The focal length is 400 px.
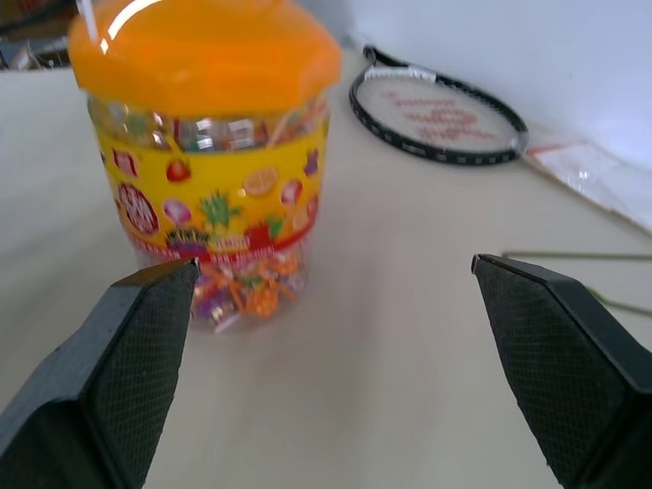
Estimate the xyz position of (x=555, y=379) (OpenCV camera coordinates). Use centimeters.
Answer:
(4.2, 2.5, 7.0)

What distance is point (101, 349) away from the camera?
6.2 centimetres

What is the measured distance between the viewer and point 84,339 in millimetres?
64

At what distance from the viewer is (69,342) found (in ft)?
0.209

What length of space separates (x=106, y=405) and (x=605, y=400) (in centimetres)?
7.5

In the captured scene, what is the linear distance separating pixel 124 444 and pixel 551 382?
7.3 cm

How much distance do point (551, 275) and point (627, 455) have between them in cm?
3.3

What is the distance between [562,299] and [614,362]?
0.047 ft

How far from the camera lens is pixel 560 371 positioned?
0.069 m

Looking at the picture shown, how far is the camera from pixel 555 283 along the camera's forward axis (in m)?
0.075

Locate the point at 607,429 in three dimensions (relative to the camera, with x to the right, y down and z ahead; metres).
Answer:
(0.043, 0.028, 0.059)

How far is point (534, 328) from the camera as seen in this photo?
0.253 feet

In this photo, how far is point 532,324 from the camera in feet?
0.254

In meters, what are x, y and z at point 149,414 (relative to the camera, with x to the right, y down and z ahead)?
(-0.030, 0.031, 0.071)

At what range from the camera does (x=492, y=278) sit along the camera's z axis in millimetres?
97

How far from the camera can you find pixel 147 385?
0.234ft
